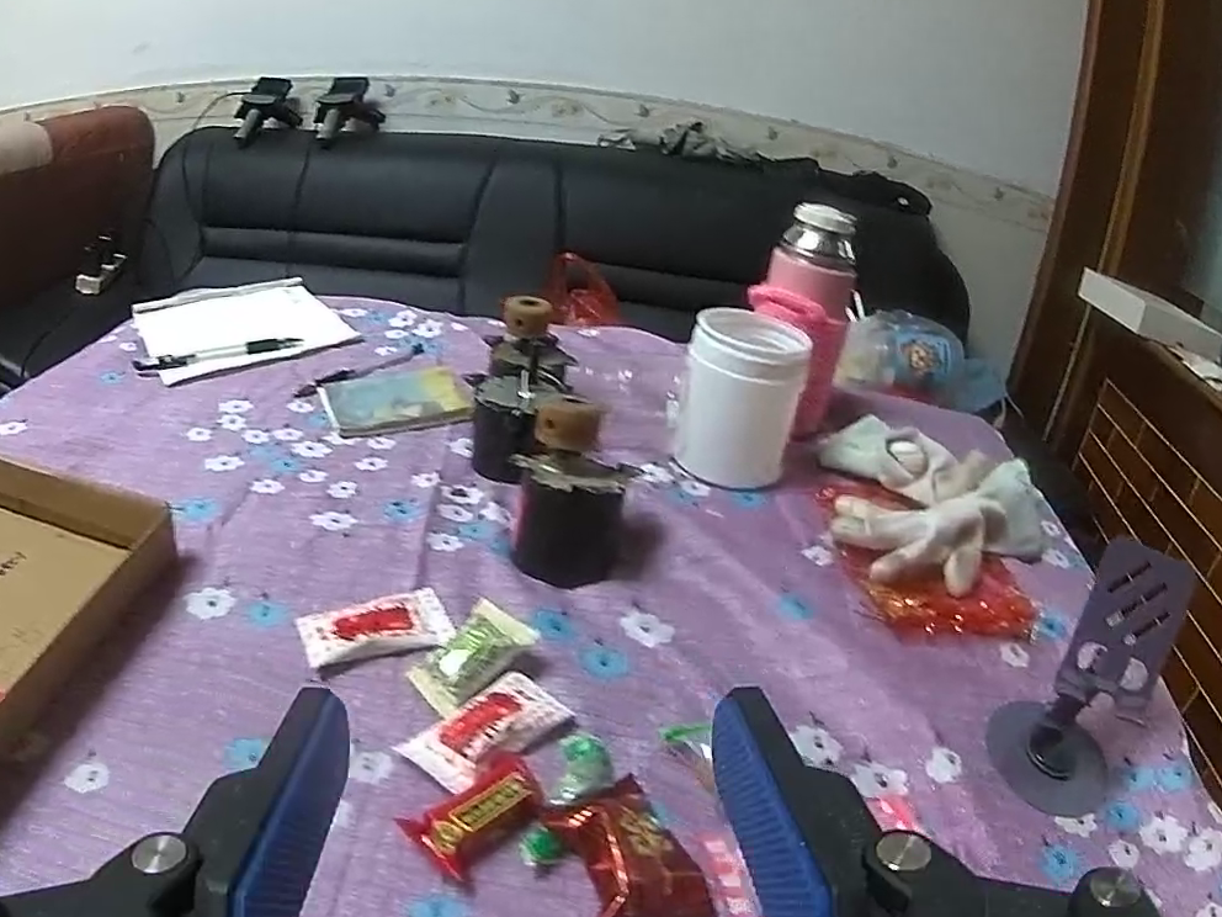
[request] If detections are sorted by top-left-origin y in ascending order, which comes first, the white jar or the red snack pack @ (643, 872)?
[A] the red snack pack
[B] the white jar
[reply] B
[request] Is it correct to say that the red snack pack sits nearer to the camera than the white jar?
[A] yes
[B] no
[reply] A
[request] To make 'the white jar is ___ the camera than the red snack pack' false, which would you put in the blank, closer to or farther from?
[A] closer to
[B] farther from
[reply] A
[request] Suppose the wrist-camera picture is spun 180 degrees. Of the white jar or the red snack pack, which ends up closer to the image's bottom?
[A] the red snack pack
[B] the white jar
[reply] B
